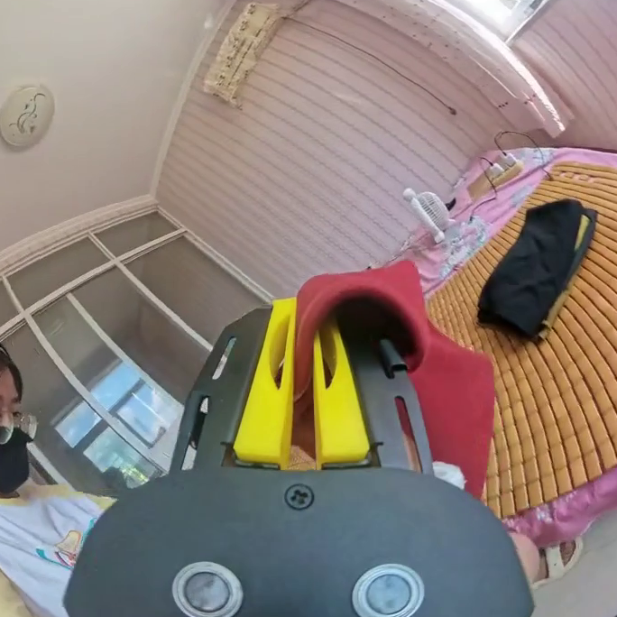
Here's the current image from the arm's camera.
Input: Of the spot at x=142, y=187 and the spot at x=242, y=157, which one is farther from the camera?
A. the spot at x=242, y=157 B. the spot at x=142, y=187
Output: B. the spot at x=142, y=187
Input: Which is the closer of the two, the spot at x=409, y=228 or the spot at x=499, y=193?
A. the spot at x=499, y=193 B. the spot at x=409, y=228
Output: A. the spot at x=499, y=193
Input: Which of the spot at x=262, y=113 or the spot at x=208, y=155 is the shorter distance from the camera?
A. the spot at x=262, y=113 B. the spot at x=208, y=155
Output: A. the spot at x=262, y=113
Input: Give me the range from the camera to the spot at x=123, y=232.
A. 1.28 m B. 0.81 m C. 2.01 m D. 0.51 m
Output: C. 2.01 m
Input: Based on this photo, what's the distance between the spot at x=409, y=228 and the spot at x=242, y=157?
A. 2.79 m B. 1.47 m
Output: B. 1.47 m
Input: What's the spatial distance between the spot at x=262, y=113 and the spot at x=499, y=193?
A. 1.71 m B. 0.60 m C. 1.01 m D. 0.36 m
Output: A. 1.71 m
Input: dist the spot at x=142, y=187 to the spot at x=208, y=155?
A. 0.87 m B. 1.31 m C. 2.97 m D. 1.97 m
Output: A. 0.87 m
